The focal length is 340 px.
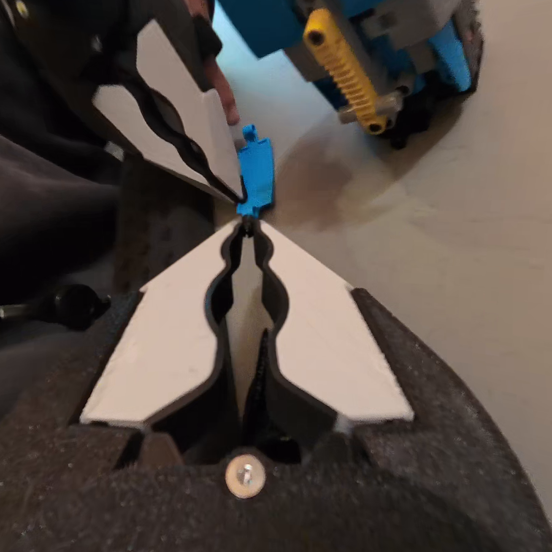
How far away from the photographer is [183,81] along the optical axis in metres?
0.169

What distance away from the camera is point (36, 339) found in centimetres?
22.9

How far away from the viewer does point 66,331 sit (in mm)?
237

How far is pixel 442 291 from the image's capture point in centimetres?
13.6

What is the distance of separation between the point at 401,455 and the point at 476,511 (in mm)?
12

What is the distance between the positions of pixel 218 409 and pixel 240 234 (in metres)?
0.069

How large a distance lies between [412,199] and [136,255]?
18.9 centimetres

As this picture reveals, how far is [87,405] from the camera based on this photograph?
6.4 cm

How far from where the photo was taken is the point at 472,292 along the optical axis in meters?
0.130

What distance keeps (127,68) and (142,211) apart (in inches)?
4.23

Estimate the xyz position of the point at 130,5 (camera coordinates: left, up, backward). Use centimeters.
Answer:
(7.1, 13.2, -15.4)

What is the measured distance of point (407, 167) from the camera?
0.526 ft

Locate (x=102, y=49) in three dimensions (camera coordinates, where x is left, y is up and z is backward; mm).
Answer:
(92, 121, -168)

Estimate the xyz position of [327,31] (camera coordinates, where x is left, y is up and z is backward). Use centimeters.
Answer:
(-1.6, 7.7, -10.5)

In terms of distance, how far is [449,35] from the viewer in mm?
122

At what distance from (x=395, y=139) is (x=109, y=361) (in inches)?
5.96

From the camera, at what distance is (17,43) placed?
0.278m
